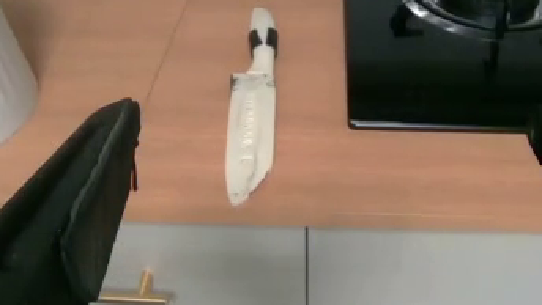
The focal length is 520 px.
### What is the true 3D distance from the spot at 200,93 to the spot at 230,134?
A) 11.0 centimetres B) 4.9 centimetres C) 7.3 centimetres
C

### Are the camera and the spot at 270,274 separated by more than 90 centimetres?
A) No B) Yes
A

### The spot at 10,44 is how far from the spot at 377,208?
A) 34.6 centimetres B) 22.2 centimetres
A

### I want to know how far the spot at 200,93 is from the camera.
A) 103.0 centimetres B) 23.1 centimetres C) 48.7 centimetres
C

